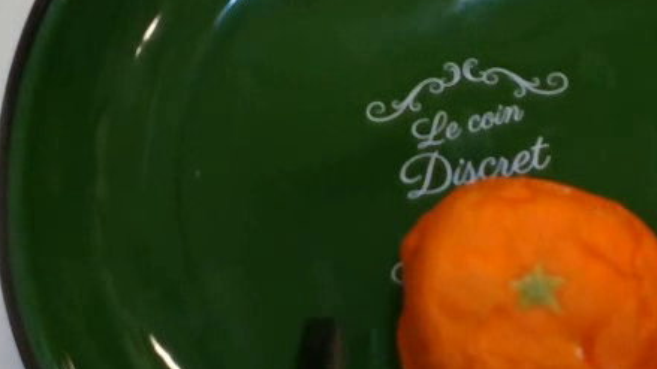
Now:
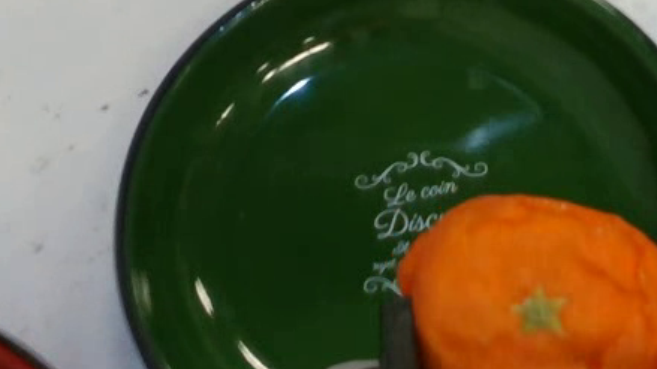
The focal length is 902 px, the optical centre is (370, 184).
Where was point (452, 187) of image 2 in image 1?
[516, 113]
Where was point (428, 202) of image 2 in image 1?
[481, 139]
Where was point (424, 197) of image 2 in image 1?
[473, 132]
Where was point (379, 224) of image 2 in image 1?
[408, 177]
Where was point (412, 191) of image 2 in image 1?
[454, 124]
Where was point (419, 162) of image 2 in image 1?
[463, 76]
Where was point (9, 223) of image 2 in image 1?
out of view
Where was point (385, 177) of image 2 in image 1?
[412, 102]
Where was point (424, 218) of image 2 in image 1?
[476, 165]
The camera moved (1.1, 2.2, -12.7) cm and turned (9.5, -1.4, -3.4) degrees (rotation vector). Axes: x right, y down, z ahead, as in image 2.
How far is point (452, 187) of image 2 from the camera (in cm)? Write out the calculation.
In image 1: (516, 113)
Lens distortion: small
Without the rotation = (516, 113) rotated by (-9.5, 1.4, 3.4) degrees = (539, 272)
Parallax in x = 539 − 452 = 87 px
Pixels from centre = 539 − 370 = 169 px
Depth = (focal length × move right − pixels from centre × move ahead) ÷ parallax = (902 × 1.1 − 169 × (-12.7)) ÷ 87 = (992.2 − (-2146.3)) ÷ 87 = 3138.5 ÷ 87 = 36.1 cm
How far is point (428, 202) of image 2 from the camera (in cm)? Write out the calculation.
In image 1: (481, 139)
Lens distortion: small
Without the rotation = (481, 139) rotated by (-9.5, 1.4, 3.4) degrees = (502, 297)
Parallax in y = 297 − 202 = 95 px
Pixels from centre = 297 − 184 = 113 px
Depth = (focal length × move down − pixels from centre × move ahead) ÷ parallax = (902 × 2.2 − 113 × (-12.7)) ÷ 95 = (1984.4 − (-1435.1)) ÷ 95 = 3419.5 ÷ 95 = 36.0 cm
